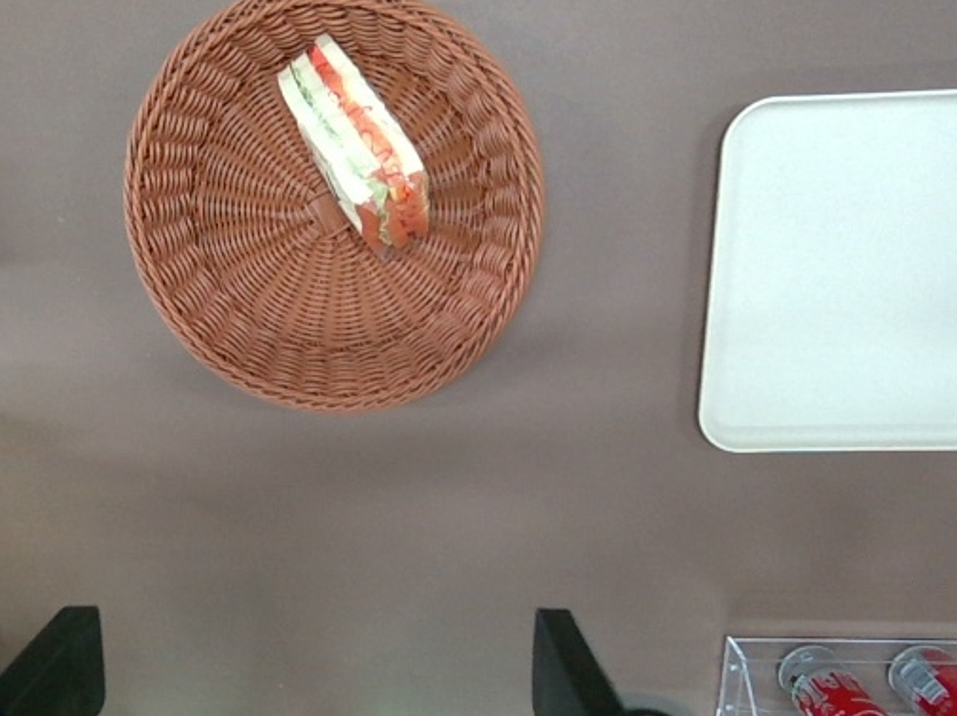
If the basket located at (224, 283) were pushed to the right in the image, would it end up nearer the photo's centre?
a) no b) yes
b)

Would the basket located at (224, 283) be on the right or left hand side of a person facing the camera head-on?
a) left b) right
b)

